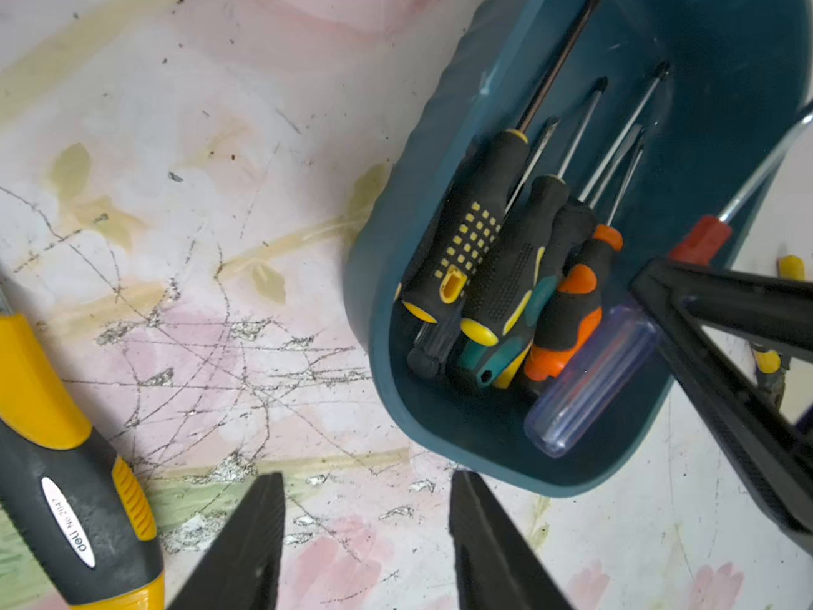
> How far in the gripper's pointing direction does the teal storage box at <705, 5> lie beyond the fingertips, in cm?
About 18.1 cm
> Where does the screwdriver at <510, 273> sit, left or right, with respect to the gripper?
Right
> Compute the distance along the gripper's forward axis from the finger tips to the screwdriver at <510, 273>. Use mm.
About 99 mm
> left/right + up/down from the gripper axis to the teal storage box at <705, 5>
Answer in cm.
17.2 cm to the right, 10.0 cm up
